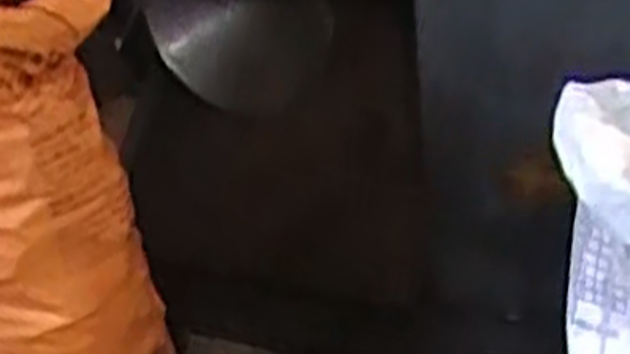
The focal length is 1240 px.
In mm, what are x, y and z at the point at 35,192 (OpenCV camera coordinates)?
(-374, 21, 1636)

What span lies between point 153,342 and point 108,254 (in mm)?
203

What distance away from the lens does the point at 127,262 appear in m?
1.807

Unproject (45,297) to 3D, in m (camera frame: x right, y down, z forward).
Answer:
(-0.373, 0.166, 1.684)

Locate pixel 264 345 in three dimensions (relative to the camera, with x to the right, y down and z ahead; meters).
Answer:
(-0.094, 0.311, 2.279)

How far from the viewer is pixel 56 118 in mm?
1709

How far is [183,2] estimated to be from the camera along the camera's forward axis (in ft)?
8.293

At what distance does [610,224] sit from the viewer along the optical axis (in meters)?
1.241

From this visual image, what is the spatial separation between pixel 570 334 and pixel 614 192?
0.271 m

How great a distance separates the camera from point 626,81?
1541mm

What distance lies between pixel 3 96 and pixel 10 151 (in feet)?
0.292

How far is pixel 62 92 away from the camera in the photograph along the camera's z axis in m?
1.749

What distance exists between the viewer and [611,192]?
1198mm

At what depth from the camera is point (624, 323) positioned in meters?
1.329

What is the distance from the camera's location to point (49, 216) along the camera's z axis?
1.641 m
